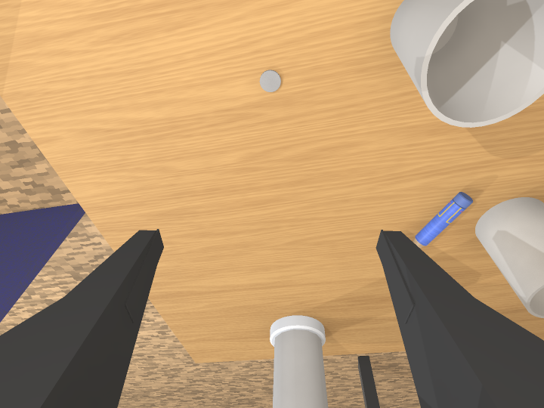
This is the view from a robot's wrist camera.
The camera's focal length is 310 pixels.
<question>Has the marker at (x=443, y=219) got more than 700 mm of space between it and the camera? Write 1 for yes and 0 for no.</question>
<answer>0</answer>
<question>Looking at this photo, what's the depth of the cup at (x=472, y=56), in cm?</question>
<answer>It's roughly 21.3 cm from the lens.</answer>
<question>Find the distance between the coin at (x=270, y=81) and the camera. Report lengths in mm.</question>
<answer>264 mm, roughly.</answer>
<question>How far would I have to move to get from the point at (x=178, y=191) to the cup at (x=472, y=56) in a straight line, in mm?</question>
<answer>Around 287 mm, point to point.</answer>
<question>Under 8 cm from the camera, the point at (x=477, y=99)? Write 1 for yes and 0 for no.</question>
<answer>0</answer>
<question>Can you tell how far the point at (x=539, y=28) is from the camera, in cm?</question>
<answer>I'd say 16.5 cm.</answer>
